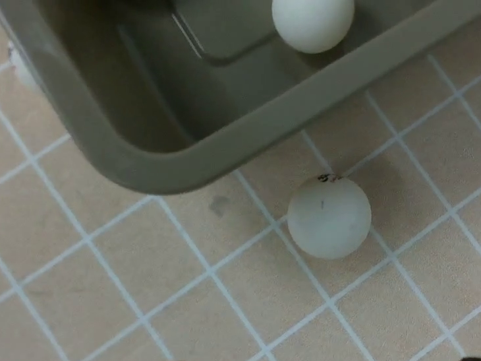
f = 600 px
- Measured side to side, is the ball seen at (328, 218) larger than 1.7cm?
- Yes
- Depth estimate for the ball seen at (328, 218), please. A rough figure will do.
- 27cm
